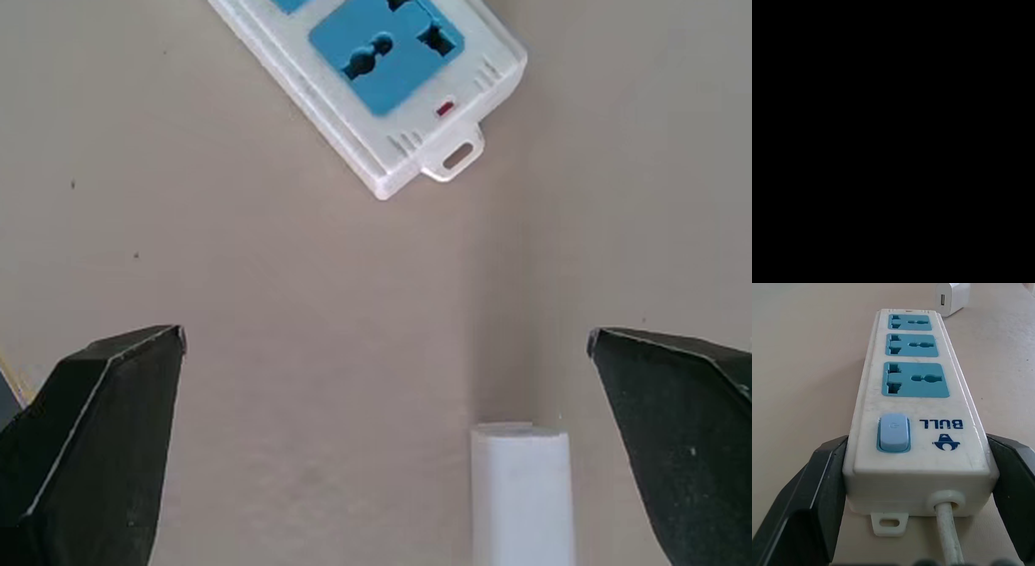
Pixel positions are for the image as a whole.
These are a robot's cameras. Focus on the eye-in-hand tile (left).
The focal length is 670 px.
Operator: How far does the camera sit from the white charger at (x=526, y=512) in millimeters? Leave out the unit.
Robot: 184
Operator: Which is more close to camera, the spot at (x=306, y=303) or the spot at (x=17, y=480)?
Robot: spot at (x=17, y=480)
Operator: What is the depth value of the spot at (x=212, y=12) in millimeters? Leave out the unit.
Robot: 227
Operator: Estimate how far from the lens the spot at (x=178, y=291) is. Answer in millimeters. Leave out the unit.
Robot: 219
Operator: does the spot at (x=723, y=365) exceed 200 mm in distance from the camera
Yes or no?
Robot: No
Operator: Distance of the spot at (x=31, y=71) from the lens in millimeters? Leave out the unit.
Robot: 221
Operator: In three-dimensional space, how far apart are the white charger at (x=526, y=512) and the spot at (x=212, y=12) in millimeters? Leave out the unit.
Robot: 189
